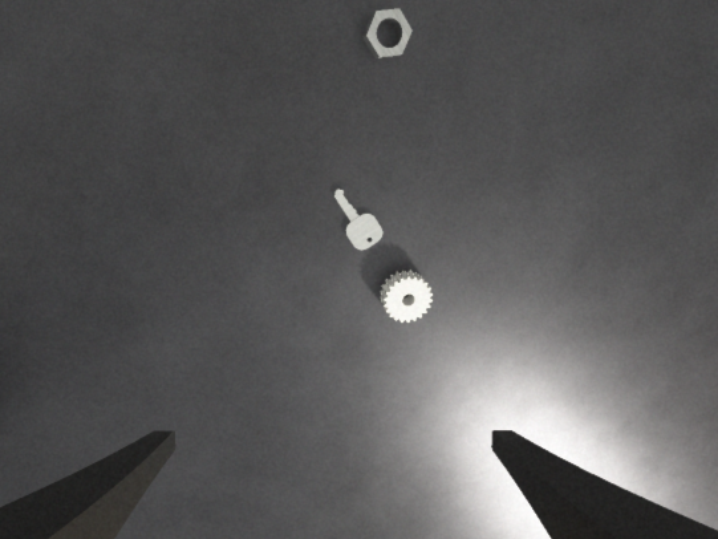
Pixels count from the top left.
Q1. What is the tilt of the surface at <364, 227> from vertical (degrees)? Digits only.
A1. 90

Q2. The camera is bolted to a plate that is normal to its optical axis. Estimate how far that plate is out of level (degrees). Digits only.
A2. 23

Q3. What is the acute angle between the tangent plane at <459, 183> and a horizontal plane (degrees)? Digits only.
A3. 0

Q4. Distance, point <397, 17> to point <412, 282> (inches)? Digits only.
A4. 7

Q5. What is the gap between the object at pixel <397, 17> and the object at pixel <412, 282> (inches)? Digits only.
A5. 6

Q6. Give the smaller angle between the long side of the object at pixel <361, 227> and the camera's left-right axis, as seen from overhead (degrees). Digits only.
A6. 58

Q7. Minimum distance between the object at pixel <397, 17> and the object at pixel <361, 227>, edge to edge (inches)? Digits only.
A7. 4

